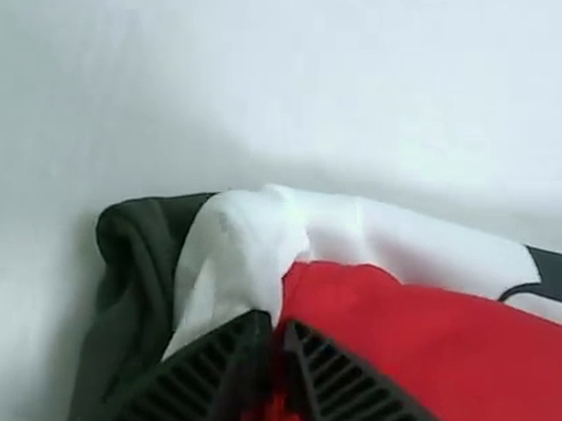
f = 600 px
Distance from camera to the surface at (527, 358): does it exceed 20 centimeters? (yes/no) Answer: No
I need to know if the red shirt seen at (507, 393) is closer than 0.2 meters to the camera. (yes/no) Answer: Yes
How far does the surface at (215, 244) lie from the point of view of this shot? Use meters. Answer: 0.130
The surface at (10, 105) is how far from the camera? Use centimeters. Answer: 14.3
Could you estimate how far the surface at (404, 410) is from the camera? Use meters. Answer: 0.095
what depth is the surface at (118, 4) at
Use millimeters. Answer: 145
